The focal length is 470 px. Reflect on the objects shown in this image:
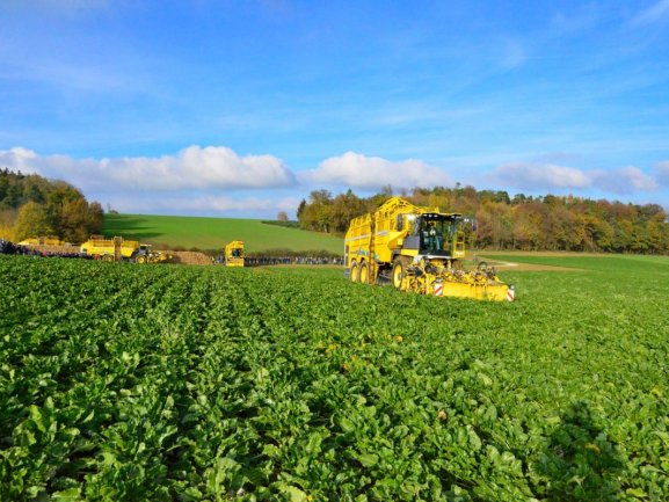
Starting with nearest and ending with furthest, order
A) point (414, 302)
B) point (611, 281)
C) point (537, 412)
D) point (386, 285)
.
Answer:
point (537, 412) → point (414, 302) → point (386, 285) → point (611, 281)

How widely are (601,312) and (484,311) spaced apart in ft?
14.2

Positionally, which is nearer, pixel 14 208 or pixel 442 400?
pixel 442 400

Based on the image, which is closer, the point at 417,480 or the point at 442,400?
the point at 417,480

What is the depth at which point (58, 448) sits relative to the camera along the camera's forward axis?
3958 millimetres

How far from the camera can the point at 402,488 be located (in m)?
3.73

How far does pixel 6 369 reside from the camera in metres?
5.96

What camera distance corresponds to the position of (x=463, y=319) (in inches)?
479

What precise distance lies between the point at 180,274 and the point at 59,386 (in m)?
20.4

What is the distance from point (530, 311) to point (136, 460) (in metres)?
12.8

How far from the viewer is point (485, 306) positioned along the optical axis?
14.7 meters

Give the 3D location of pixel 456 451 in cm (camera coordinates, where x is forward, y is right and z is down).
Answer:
(438, 114, 188)

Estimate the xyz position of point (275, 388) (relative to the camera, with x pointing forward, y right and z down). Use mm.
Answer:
(5575, -695, 1631)

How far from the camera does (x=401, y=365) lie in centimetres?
724

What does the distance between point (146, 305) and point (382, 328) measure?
21.8 feet

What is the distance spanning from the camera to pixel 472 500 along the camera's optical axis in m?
3.93

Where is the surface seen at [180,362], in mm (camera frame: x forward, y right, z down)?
(6980, -2261, 1637)

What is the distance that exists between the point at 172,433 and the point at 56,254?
5301cm

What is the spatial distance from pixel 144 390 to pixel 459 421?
3606mm

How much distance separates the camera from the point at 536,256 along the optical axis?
74.7m

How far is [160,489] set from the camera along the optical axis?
3520 millimetres

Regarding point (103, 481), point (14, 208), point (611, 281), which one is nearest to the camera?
point (103, 481)

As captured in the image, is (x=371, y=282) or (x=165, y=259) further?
(x=165, y=259)
